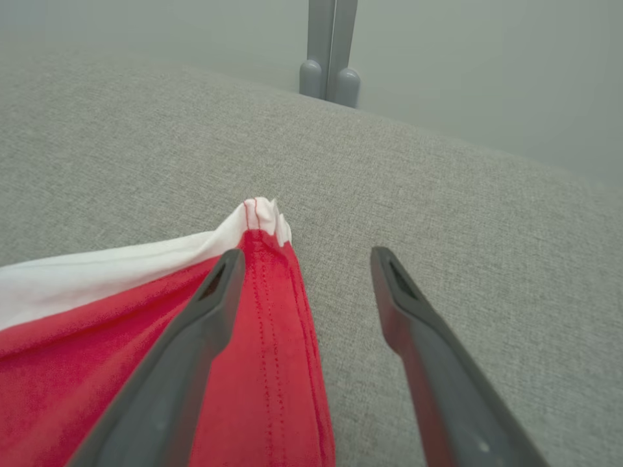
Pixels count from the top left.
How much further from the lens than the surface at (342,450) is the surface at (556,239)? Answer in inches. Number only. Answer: 2.7
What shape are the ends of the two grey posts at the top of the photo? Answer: Rounded
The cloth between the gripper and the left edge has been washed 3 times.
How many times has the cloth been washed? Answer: The cloth has been washed 3 times.
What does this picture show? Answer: A red and white piece of cloth lies on a grey surface, with two dark gripper fingers reaching in from the bottom and a pair of grey posts at the top.
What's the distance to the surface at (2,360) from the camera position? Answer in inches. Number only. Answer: 4.5
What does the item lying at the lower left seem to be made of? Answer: Fabric
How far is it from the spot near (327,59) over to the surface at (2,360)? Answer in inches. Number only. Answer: 21.7
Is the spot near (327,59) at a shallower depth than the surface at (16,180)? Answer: nope
